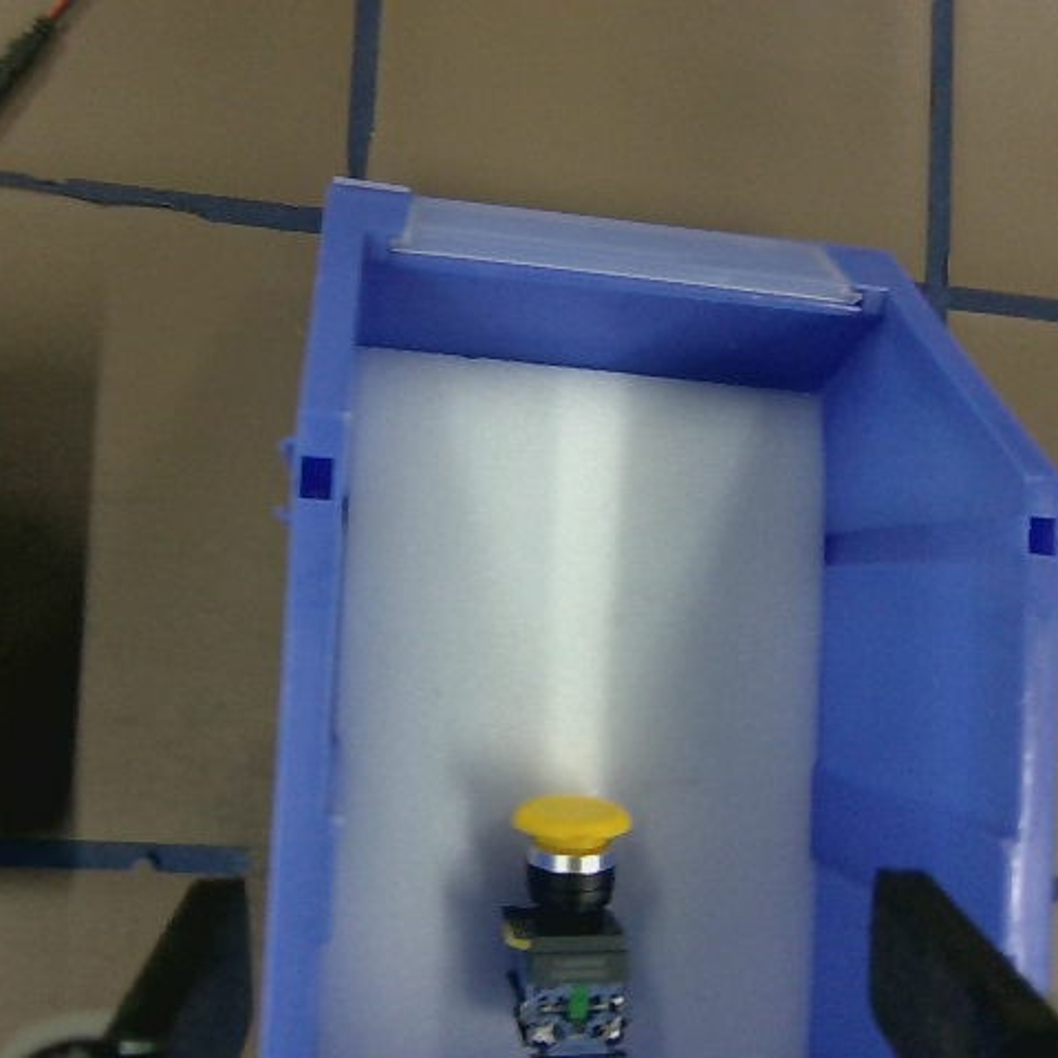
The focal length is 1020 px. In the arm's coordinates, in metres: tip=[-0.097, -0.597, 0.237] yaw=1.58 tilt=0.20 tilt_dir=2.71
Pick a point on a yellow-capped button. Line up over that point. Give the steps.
Yellow-capped button: pixel (569, 825)
Going straight down, the gripper lands at: (465, 734)
Offset right in the picture: about 0.035 m
Offset up in the picture: about -0.029 m
Picture right, in the arm's axes = (cos(yaw), sin(yaw)) = (cos(1.58), sin(1.58)) = (-0.009, 1.000)
Picture up, in the arm's axes = (-sin(yaw), cos(yaw)) = (-1.000, -0.009)
Move = offset right * picture right + offset up * picture up = 0.035 * (-0.009, 1.000) + (-0.029) * (-1.000, -0.009) = (0.029, 0.035) m
Goal = tip + move = (-0.097, -0.597) + (0.029, 0.035) = (-0.068, -0.562) m
Distance to move = sqrt(0.029^2 + 0.035^2) = 0.045 m
Lined up before moving (within 0.02 m)? 0.045 >= 0.02, so no
